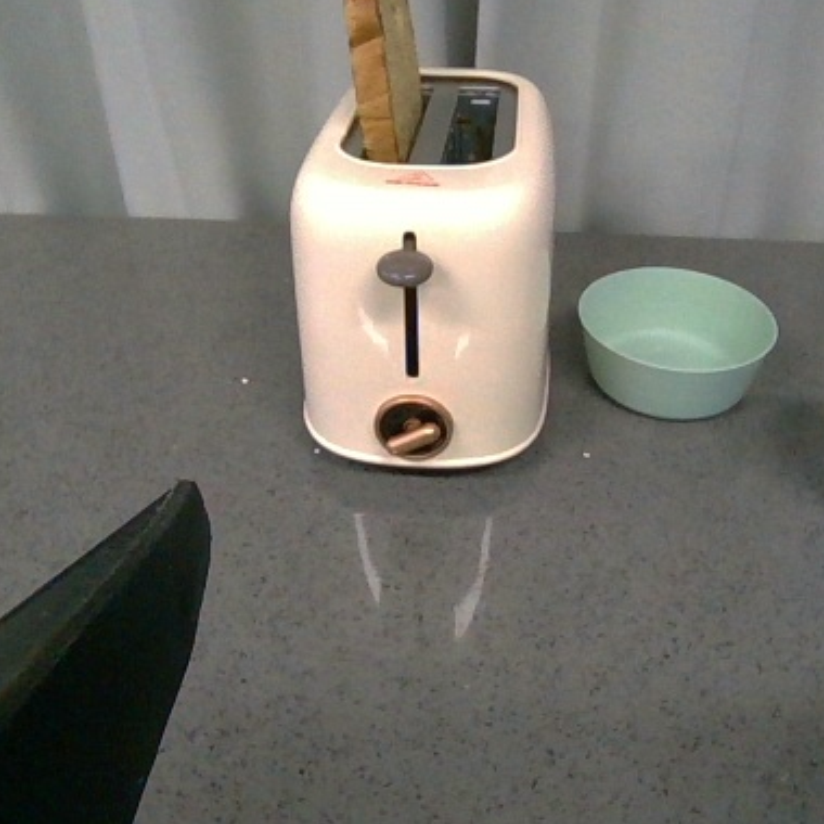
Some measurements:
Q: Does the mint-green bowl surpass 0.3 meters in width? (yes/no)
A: No
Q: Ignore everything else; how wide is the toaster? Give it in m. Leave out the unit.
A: 0.122
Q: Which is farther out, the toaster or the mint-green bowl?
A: mint-green bowl
